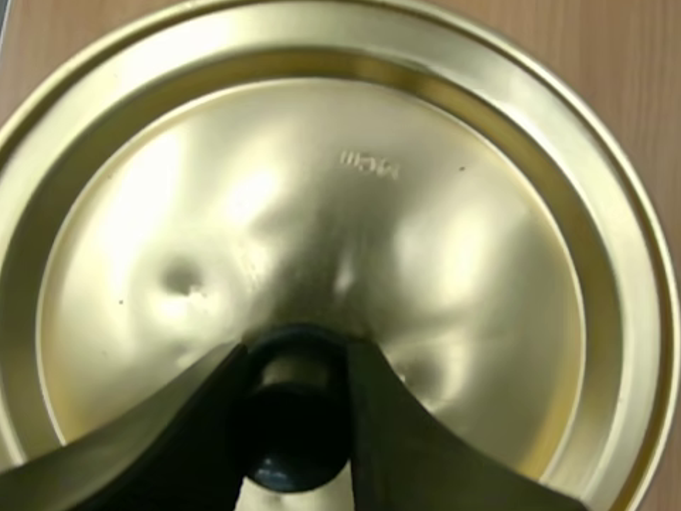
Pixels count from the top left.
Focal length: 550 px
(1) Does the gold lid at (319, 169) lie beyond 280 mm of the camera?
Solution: no
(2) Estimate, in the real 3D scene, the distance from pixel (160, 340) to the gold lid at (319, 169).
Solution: 62 mm
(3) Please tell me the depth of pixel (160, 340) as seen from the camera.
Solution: 150 mm
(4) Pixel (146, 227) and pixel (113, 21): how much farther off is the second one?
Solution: 144 mm
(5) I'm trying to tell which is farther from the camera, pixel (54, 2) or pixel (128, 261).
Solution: pixel (54, 2)
